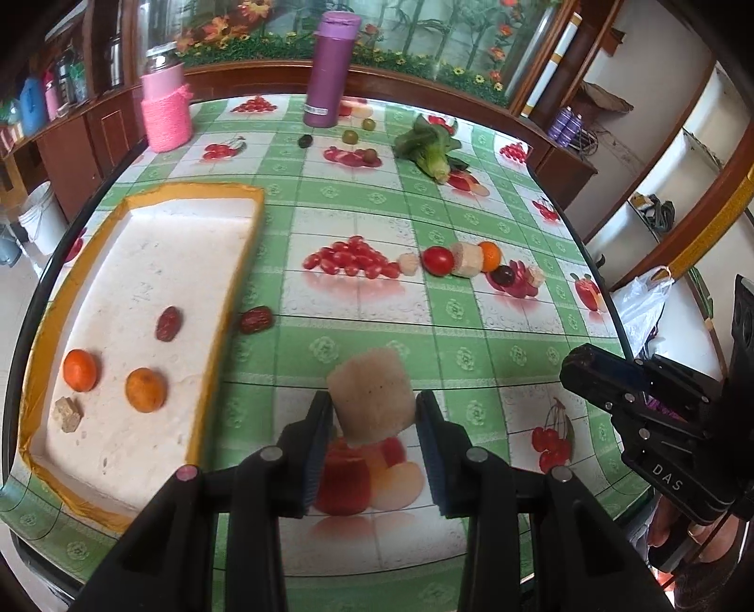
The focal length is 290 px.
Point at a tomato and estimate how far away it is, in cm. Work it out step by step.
Position in the image: (437, 261)
Endpoints: (430, 247), (445, 275)
Span in pixels = √((445 - 430)² + (275 - 247)²) = 32 px
Physical span ≈ 3.2 cm
Depth = focal length · physical span / span in pixels = 290 · 3.2 / 32 = 29.0 cm
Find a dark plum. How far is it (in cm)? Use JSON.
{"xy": [505, 275], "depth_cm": 29.8}
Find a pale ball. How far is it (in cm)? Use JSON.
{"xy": [408, 263], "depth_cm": 27.3}
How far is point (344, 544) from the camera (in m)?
0.155
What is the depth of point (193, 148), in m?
0.322
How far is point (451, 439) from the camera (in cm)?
8.5
